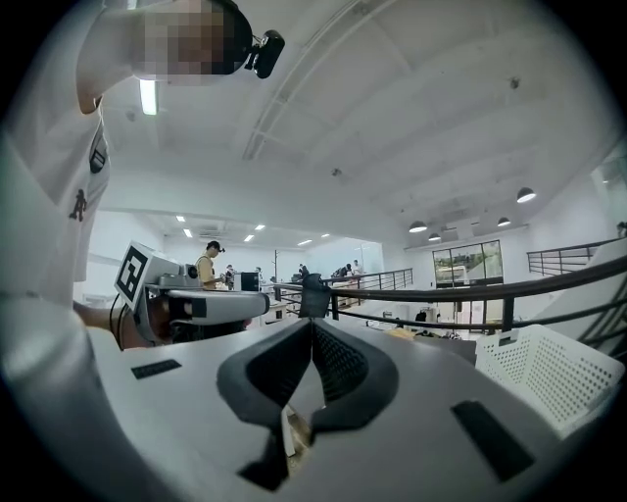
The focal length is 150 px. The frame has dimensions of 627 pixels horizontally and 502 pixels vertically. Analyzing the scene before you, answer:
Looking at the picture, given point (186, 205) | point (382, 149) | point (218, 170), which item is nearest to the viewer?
point (186, 205)

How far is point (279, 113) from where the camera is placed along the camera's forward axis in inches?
65.55

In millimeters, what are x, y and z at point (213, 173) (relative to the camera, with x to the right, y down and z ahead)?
(-1842, -1371, 2207)

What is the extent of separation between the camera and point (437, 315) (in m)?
5.504

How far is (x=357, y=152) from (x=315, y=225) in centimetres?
196.5

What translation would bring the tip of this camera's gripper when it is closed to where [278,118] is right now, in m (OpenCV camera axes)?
(-0.518, -1.991, 1.633)

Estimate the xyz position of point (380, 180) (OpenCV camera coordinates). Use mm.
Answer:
(1894, -1910, 3763)

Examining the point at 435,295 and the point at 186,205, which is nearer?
the point at 435,295

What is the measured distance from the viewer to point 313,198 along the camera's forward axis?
11.570 ft

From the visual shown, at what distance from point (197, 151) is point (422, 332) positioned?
8.876 metres

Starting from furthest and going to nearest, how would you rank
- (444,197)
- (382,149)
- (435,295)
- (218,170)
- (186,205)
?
(444,197) > (382,149) > (218,170) > (186,205) > (435,295)

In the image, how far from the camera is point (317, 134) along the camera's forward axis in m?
2.390

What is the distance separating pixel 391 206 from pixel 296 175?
3.715 meters

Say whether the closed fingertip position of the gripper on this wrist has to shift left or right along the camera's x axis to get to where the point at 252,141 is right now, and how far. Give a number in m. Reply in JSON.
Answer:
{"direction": "left", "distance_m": 1.050}

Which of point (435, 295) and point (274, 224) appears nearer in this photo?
point (435, 295)

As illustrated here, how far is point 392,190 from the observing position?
4.120 m

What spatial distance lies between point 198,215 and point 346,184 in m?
3.747

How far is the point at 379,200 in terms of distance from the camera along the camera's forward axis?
4688 mm

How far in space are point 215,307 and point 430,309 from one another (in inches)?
340.89

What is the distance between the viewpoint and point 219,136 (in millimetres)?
1970

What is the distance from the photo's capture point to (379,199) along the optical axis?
4.658 metres

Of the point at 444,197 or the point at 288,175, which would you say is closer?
the point at 288,175

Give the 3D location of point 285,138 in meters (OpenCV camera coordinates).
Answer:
(-0.541, -2.087, 2.404)

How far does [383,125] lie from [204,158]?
3.408 meters

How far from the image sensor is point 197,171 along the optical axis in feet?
6.716

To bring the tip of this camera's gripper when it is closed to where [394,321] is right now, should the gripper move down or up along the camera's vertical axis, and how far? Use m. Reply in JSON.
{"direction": "down", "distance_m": 0.507}

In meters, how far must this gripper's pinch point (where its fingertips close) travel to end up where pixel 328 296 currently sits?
1.273
